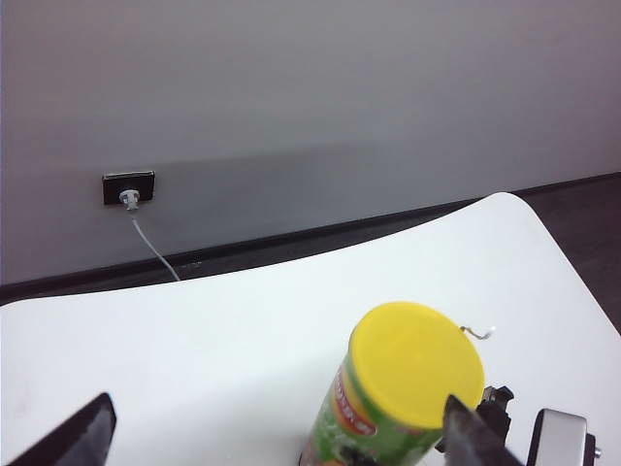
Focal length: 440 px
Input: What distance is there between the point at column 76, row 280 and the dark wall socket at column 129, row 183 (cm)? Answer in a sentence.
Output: The distance of the point at column 76, row 280 from the dark wall socket at column 129, row 183 is about 33.6 cm.
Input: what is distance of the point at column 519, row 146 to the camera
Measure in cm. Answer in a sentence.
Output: From where the picture was taken, the point at column 519, row 146 is about 133.7 cm away.
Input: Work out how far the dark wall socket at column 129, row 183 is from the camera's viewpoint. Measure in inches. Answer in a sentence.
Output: The depth of the dark wall socket at column 129, row 183 is 30.8 in.
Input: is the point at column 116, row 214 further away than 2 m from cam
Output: No.
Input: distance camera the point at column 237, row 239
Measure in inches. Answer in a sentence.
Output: The depth of the point at column 237, row 239 is 44.4 in.
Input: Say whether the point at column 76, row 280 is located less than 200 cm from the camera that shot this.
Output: Yes.
